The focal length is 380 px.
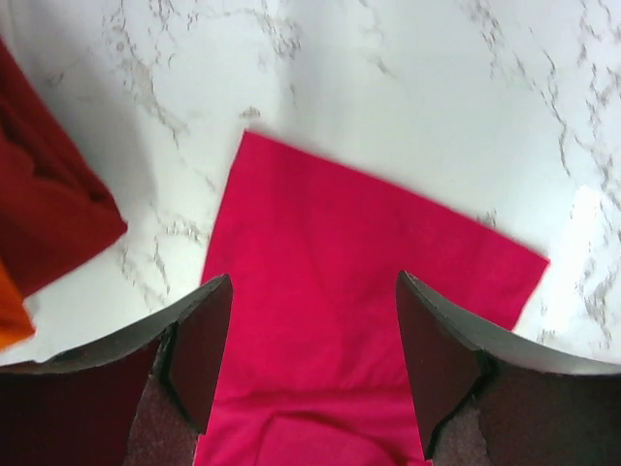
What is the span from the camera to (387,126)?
0.212m

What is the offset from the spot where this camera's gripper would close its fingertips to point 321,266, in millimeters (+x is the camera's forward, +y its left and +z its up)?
(88, -5, -1)

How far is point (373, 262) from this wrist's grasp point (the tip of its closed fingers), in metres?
0.093

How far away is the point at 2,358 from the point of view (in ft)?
0.874

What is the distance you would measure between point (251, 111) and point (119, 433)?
7.04 inches

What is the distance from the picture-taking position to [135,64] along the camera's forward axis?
0.677 feet

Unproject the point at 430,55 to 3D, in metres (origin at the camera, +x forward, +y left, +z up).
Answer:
(0.200, -0.061, 0.095)

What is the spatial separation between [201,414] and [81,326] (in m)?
0.194

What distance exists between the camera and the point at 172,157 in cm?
22.1

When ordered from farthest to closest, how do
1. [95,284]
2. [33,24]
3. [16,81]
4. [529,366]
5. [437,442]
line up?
[95,284]
[33,24]
[16,81]
[437,442]
[529,366]

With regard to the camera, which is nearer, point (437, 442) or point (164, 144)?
point (437, 442)

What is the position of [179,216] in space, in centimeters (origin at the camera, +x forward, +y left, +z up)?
(23.2, 8.4, 1.1)

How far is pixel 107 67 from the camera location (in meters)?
0.207

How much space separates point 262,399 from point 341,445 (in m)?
0.066

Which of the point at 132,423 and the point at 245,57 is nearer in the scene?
the point at 132,423

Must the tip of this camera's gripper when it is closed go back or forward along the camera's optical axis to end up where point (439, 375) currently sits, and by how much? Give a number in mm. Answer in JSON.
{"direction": "back", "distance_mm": 51}

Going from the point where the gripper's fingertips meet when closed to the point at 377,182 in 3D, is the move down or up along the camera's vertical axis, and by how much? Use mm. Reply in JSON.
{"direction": "up", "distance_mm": 49}

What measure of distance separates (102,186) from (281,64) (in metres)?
0.116

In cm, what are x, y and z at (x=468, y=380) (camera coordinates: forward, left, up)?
(7.9, -3.2, -3.1)

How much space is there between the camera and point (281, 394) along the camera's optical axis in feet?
0.857

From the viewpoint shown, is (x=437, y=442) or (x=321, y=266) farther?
(x=321, y=266)

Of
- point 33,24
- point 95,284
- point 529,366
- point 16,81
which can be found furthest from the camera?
point 95,284

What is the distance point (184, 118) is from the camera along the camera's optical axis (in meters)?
0.214

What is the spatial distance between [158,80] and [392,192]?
0.146 meters

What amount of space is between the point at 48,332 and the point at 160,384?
0.235 m

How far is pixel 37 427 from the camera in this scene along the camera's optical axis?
5.1cm

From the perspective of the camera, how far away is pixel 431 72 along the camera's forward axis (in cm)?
20.3
